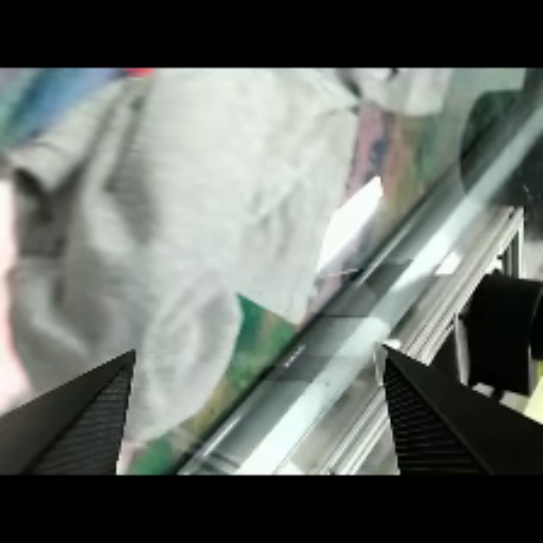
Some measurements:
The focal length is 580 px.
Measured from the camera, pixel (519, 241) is 32 inches away.
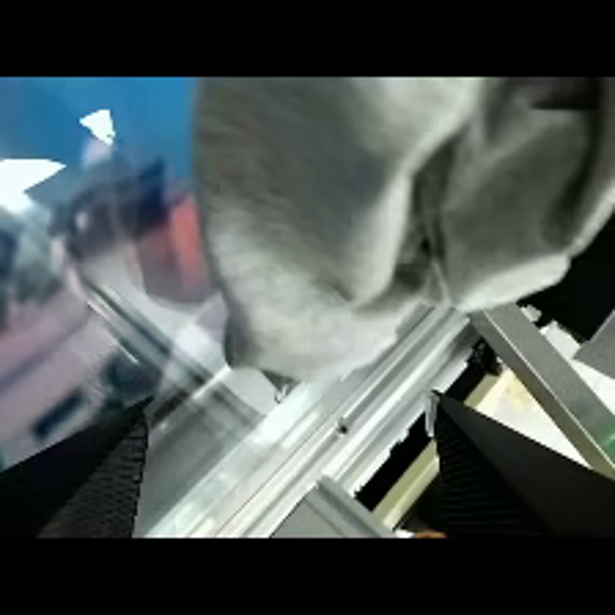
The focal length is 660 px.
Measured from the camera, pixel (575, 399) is 16 inches away.
